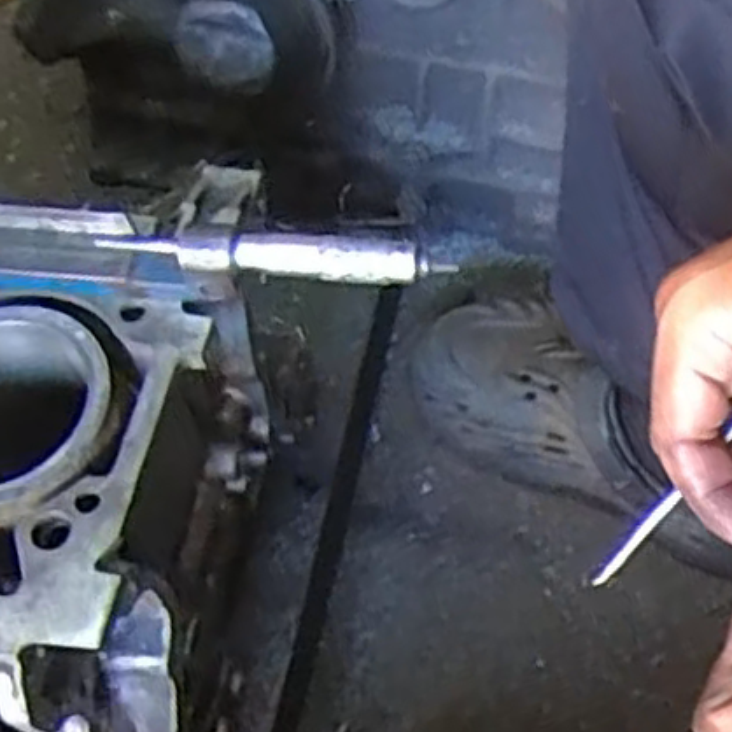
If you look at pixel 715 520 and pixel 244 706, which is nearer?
pixel 715 520

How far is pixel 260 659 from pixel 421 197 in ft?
1.106

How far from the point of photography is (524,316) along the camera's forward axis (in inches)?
27.81

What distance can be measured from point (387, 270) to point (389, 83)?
13.05 inches

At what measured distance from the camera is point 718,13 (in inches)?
14.92

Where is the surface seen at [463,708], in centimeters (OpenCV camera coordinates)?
(5.8, 20.0, 64.9)

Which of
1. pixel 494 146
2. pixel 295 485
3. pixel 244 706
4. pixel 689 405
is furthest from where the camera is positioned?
pixel 494 146

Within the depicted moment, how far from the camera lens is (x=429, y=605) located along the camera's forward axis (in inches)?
26.73

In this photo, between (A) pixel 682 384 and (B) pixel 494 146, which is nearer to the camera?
(A) pixel 682 384

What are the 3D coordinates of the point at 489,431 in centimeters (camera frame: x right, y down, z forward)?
(7.8, 4.1, 68.2)

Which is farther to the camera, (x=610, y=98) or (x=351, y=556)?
(x=351, y=556)

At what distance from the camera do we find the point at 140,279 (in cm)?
46.3

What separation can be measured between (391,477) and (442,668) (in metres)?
0.127

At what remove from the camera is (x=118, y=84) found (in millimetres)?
805

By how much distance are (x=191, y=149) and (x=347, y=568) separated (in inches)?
12.97

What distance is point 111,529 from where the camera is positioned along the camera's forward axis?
425 mm

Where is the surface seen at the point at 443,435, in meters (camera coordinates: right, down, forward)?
(0.052, 0.045, 0.714)

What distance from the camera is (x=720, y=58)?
393 millimetres

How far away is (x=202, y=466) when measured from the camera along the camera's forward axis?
0.531m

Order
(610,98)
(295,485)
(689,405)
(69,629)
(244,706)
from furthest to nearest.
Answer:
(295,485), (244,706), (610,98), (69,629), (689,405)

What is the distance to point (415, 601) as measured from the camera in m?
0.681

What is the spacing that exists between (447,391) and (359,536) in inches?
4.22

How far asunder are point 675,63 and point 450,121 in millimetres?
328
